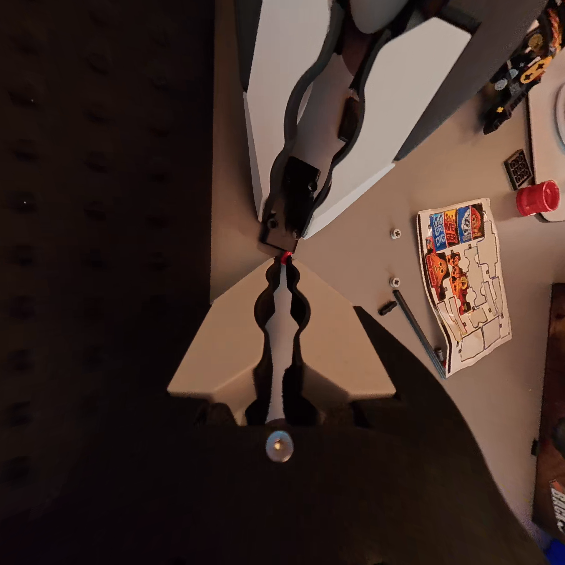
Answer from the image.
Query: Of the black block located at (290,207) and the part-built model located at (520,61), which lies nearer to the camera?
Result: the black block
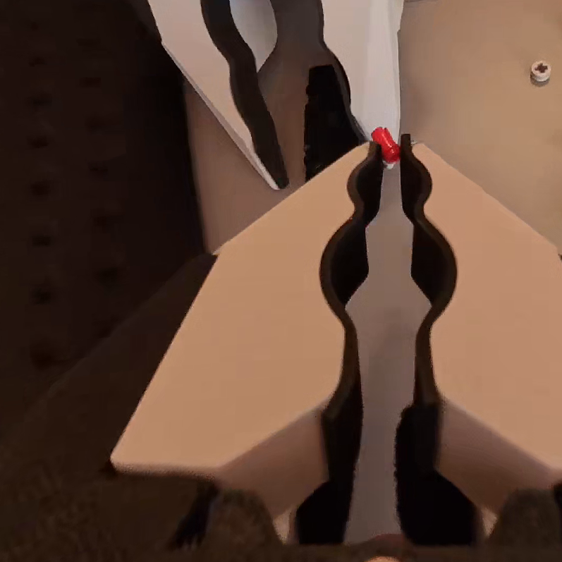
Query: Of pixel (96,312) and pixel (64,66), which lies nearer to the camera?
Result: pixel (96,312)
